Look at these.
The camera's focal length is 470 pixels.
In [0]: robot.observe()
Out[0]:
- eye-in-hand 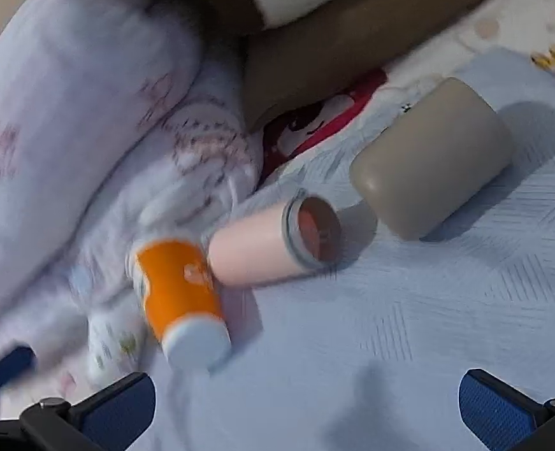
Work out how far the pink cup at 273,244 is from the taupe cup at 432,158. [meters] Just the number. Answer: 0.139
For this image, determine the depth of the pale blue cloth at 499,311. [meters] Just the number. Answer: 0.261
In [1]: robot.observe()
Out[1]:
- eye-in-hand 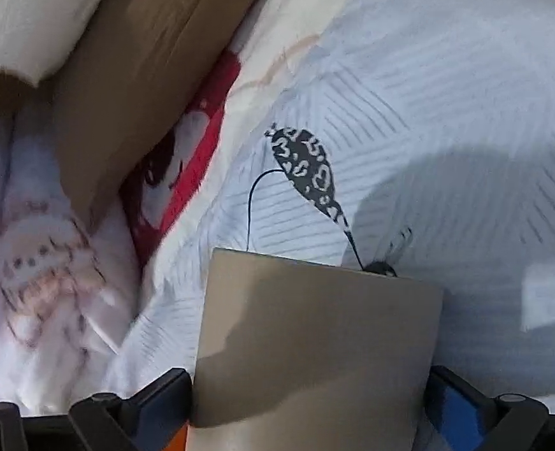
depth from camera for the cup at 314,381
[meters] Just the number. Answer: 0.104
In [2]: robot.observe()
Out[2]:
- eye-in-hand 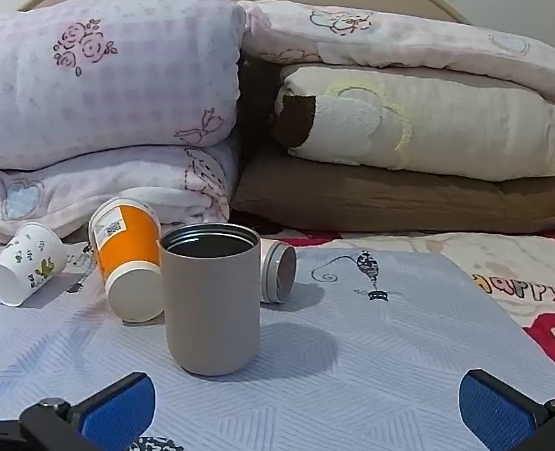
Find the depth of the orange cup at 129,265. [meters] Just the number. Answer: 0.407
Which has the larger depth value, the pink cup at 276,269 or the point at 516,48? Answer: point at 516,48
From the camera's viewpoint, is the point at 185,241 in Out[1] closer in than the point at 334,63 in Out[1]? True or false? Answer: False
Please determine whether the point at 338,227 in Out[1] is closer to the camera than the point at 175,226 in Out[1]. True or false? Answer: True
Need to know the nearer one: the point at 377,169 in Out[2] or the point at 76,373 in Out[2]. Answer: point at 76,373 in Out[2]
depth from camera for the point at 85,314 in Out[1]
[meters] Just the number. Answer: 0.327
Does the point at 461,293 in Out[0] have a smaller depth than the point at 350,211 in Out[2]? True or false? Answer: True
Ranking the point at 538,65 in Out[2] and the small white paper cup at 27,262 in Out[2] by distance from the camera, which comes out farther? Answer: point at 538,65 in Out[2]
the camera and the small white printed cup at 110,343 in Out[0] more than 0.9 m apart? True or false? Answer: False
